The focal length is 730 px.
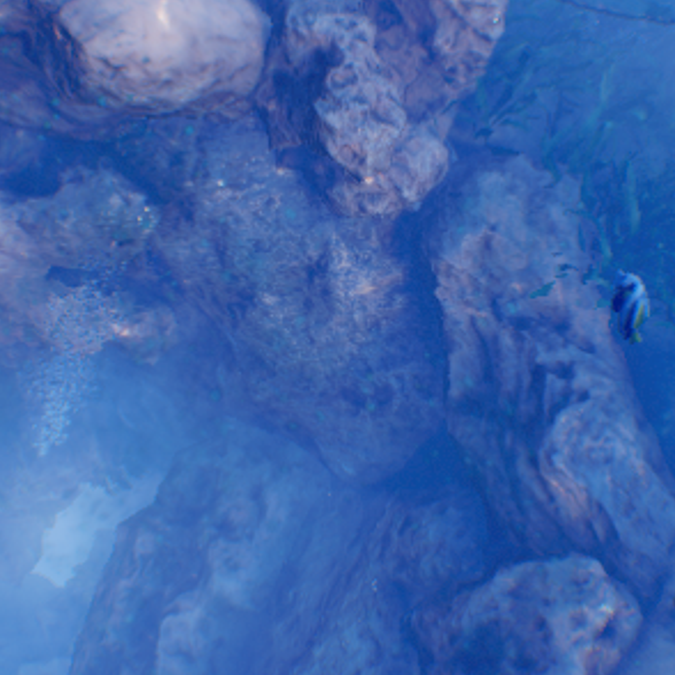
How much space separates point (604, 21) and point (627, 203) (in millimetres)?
3791

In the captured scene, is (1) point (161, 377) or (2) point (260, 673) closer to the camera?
(2) point (260, 673)

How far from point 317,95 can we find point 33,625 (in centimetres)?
1504

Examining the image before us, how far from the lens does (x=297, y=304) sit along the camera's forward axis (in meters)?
9.79

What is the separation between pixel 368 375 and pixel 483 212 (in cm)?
277

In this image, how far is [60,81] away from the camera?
22.9 feet

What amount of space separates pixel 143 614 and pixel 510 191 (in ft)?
27.2

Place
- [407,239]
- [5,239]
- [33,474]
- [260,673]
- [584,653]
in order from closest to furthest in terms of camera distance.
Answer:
[584,653], [5,239], [407,239], [260,673], [33,474]

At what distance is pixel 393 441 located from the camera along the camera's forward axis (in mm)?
10711

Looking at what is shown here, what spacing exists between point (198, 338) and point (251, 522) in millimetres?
3121

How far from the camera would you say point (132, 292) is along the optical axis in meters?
10.6

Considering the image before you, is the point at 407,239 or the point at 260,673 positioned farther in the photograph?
the point at 260,673

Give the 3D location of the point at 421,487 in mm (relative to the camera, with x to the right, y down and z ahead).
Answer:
(1188, 2072, 10456)

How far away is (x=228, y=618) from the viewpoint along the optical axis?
453 inches

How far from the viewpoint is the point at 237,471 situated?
12449 mm

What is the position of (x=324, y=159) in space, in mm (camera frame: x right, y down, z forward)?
(-139, -2098, 8447)

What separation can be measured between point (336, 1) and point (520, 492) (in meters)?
5.73

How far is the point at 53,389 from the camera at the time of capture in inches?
550

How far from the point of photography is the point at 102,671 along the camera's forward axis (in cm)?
1142

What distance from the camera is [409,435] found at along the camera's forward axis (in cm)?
1063

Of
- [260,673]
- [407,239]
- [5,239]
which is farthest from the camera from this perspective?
[260,673]

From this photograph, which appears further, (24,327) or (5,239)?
(24,327)

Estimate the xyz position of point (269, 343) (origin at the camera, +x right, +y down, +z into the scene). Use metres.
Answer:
(-0.92, 0.05, 10.11)
